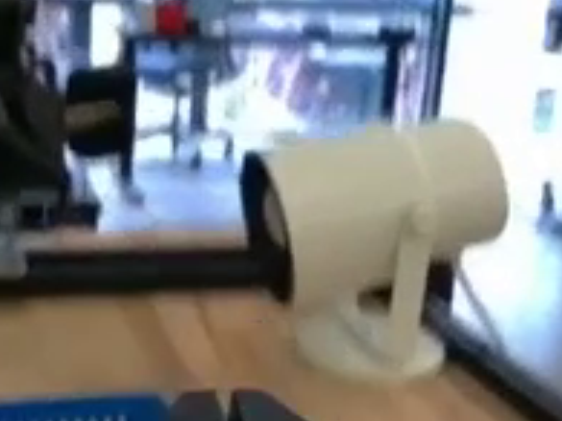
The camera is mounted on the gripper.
Tell me how far into the scene the point at 171,373 sits, measured from the camera. Round it.
24 inches
Which is nearer to the camera, would you say: the point at 329,373 or the point at 292,76?
the point at 329,373
What depth would a depth sensor at the camera report for the point at 295,252? Round it.
23 inches
what's the gap in depth from the point at 338,177 to the point at 292,90
Round it.
154 inches
Find out if the point at 384,252 is farther than 50 inches from the camera
no
Any idea how far the point at 329,373 is from the point at 292,76? Round it.
154 inches
